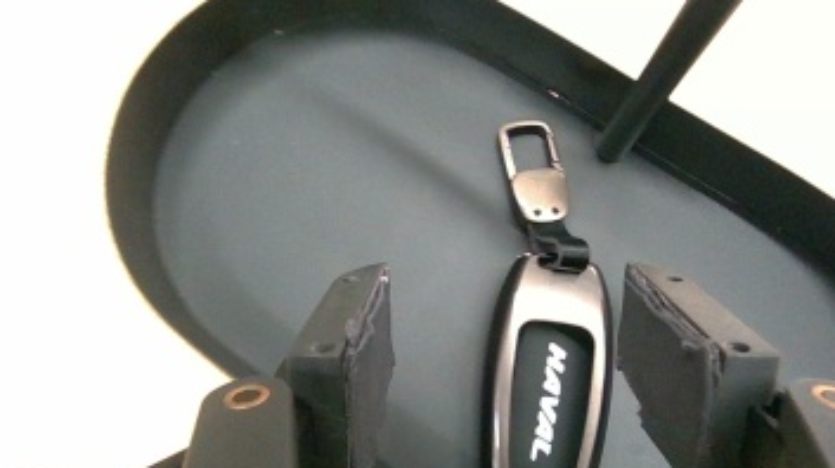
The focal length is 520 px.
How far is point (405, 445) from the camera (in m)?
0.174
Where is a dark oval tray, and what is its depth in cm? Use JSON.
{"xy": [306, 166], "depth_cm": 19.8}
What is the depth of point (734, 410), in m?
0.070
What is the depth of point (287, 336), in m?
0.181
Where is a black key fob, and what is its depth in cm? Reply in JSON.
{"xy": [549, 351], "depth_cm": 16.6}
